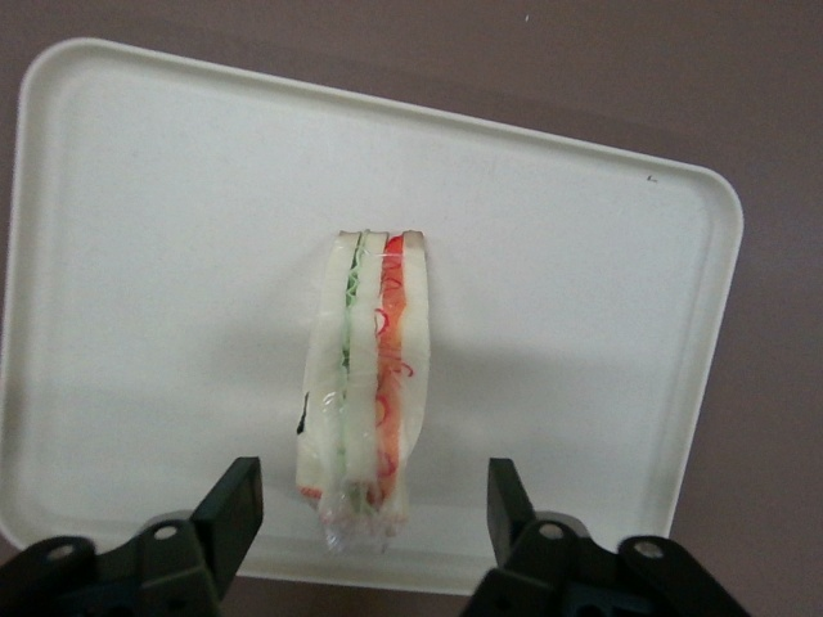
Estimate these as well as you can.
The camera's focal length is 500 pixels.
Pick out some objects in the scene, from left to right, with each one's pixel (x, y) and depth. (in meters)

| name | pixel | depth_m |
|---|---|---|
| white tray | [175, 220] | 0.254 |
| wrapped sandwich | [367, 374] | 0.201 |

